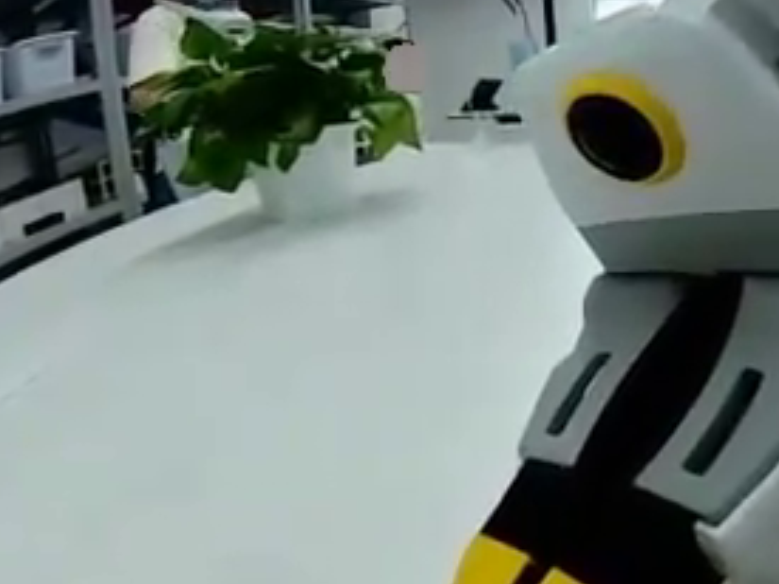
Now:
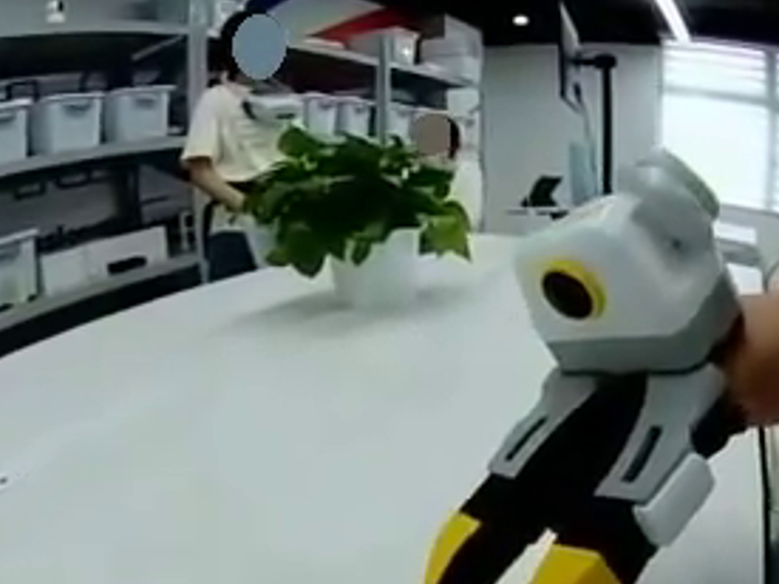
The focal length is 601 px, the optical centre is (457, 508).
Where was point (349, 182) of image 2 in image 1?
[268, 72]
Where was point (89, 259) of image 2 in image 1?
[3, 224]
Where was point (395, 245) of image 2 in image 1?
[327, 145]
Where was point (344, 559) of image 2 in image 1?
out of view
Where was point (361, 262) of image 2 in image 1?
[288, 167]
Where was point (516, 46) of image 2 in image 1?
out of view
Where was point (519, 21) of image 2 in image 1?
out of view
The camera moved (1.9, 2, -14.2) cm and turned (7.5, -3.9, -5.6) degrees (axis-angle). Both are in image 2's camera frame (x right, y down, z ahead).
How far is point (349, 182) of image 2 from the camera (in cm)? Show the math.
In image 1: (268, 72)
Lens distortion: too large to triangulate
Depth ≈ 76.8 cm
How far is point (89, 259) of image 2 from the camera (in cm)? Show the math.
In image 1: (3, 224)
Lens distortion: too large to triangulate
Depth ≈ 202.2 cm
